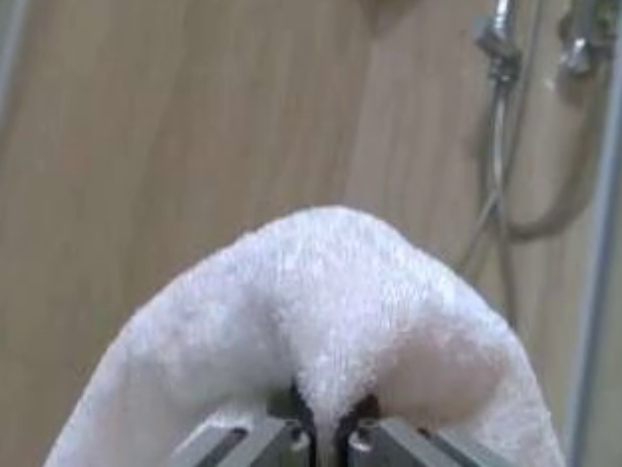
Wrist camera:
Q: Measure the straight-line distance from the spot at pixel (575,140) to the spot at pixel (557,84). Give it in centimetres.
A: 6.2
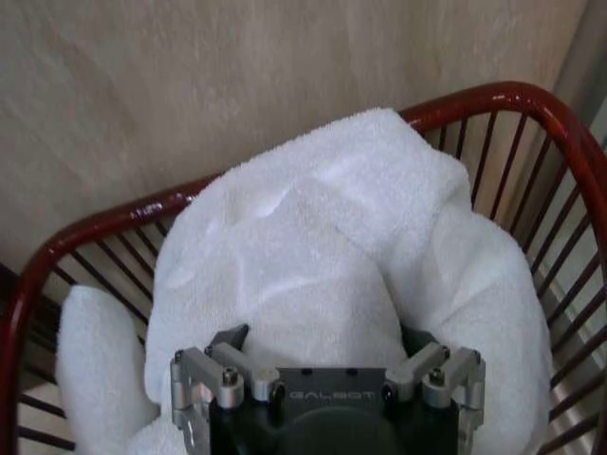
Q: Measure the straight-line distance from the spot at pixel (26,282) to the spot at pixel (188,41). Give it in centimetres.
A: 17.7
